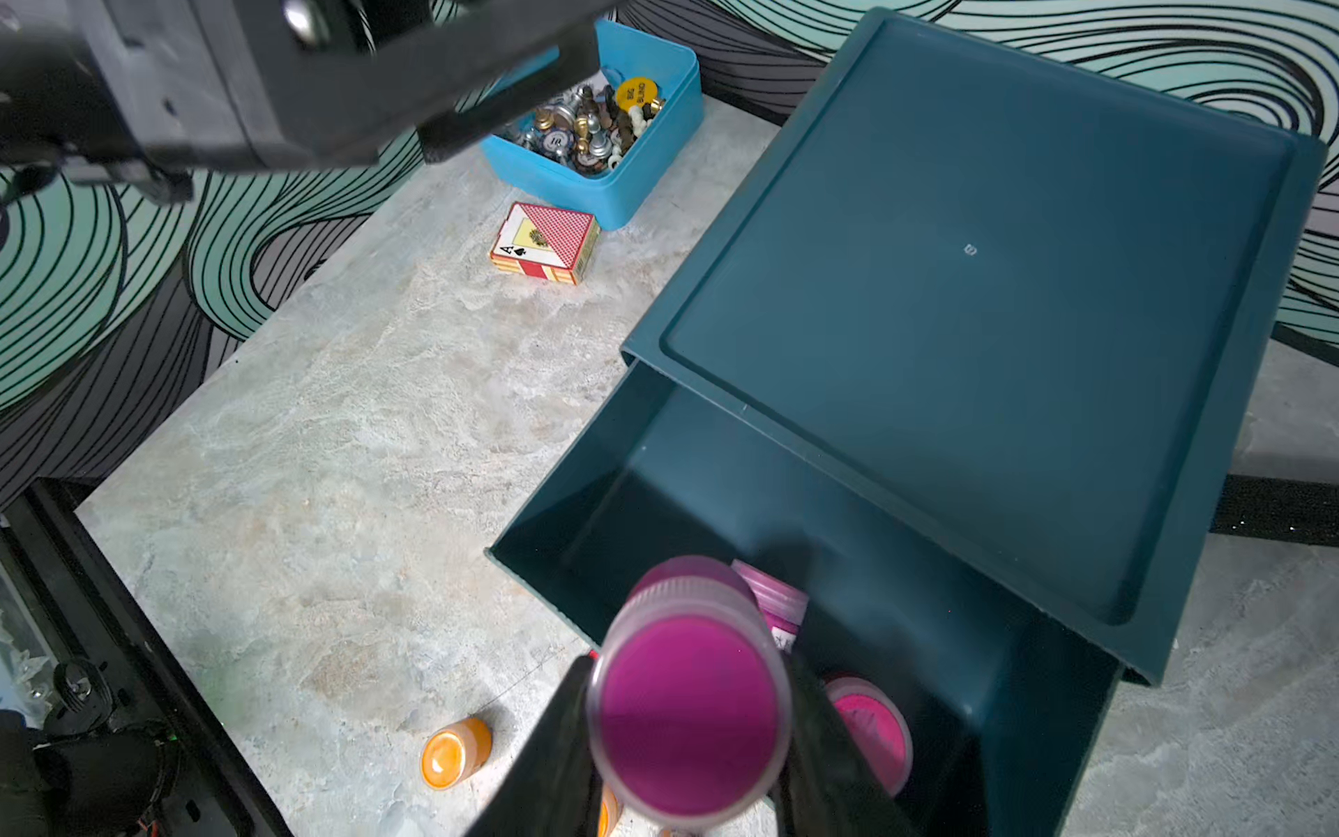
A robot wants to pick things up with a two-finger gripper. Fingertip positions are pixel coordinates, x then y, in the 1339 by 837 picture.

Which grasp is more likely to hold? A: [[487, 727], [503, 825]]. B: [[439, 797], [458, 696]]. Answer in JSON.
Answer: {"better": "B", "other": "finger_hits_object"}

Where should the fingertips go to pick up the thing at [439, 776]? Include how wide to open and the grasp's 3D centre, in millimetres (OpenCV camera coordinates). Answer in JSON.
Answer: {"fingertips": [[458, 704], [476, 792]], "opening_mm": 54, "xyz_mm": [-151, 221, 333]}

